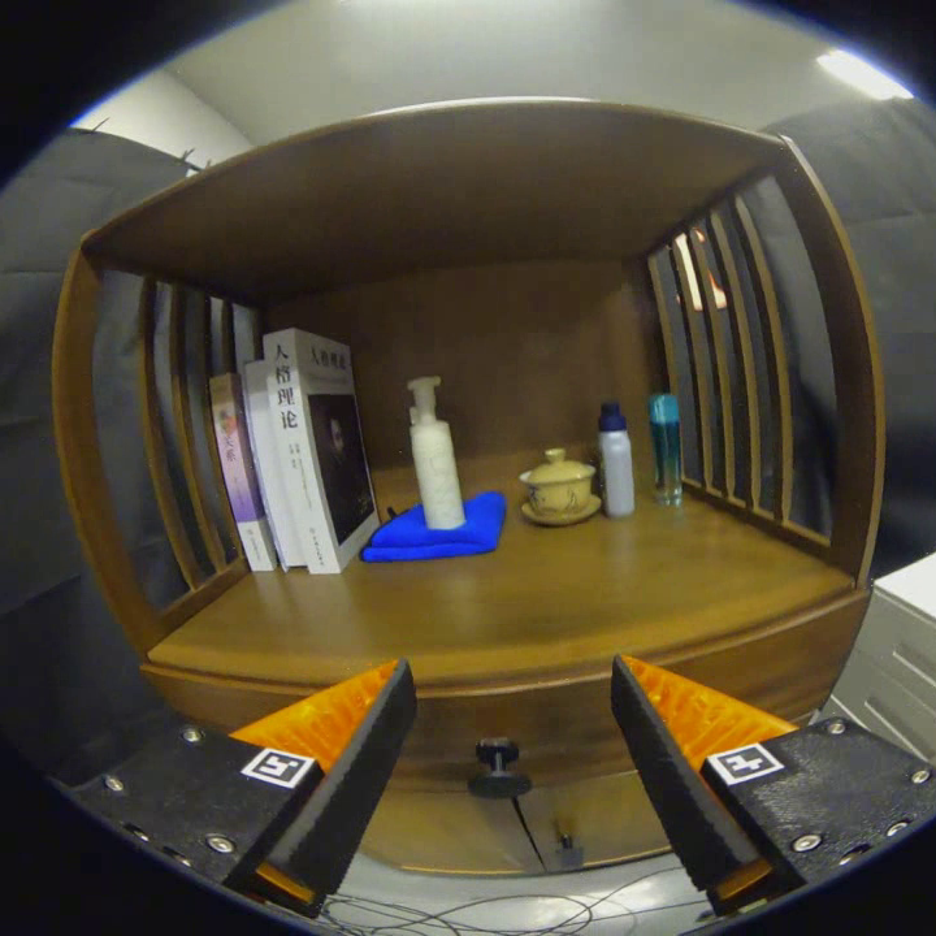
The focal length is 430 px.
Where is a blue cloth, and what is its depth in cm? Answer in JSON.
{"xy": [401, 544], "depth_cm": 40.0}
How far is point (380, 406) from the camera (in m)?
0.506
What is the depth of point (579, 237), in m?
0.395
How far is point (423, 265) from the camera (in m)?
0.443
